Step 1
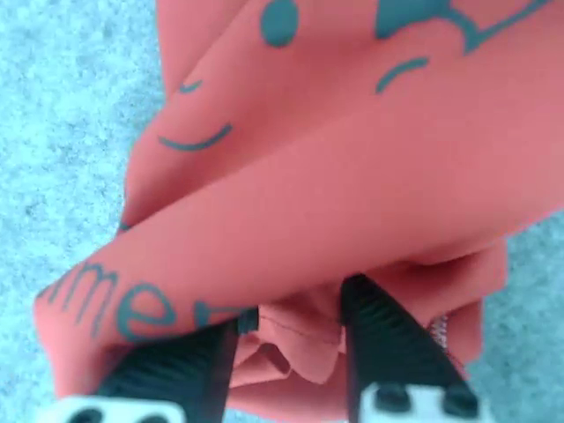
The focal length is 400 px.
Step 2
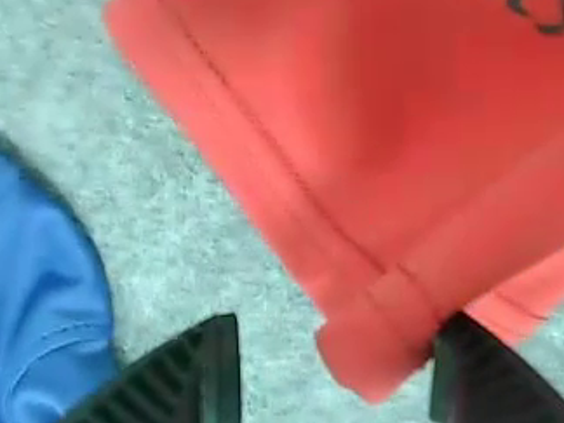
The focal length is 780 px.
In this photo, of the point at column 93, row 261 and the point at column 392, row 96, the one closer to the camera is the point at column 392, row 96.
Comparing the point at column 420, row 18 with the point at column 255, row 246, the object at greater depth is the point at column 255, row 246.
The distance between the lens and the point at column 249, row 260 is 22 cm.
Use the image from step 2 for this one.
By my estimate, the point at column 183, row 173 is 22 cm from the camera.
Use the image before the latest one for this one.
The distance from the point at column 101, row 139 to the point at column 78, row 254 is 5 cm.
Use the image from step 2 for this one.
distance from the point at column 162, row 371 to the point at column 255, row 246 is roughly 10 cm
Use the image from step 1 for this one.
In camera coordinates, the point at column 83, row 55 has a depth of 15 cm.
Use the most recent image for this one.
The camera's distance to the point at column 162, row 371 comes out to 11 cm.
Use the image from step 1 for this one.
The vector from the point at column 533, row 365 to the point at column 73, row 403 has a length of 16 cm.
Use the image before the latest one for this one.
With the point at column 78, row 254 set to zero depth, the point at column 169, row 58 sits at -2 cm.
